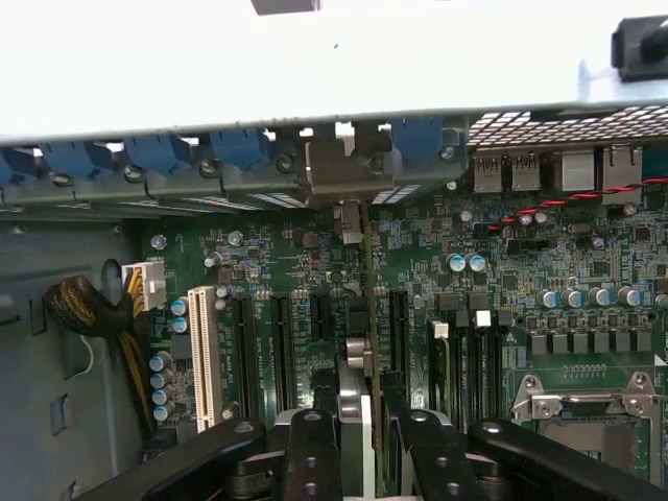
Question: Is pixel (497,243) less than 5 inches from the camera?
Answer: no

Question: Does pixel (652,145) fall at a range of less than 4 inches from the camera?
Answer: no

Question: Estimate how far pixel (639,169) lies from pixel (563,353) in the physical scene.
Answer: I get 4 inches.

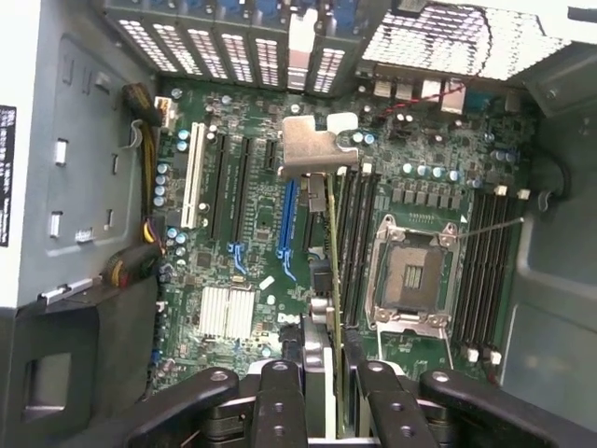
Question: Is the CPU socket at (411,275) less than 20 inches from the camera?
Answer: yes

Question: Does pixel (52,182) fall at a range of less than 14 inches from the camera?
Answer: yes

Question: Estimate how far pixel (137,80) lies from the CPU socket at (411,275) in the physical scene.
Answer: I get 11 inches.

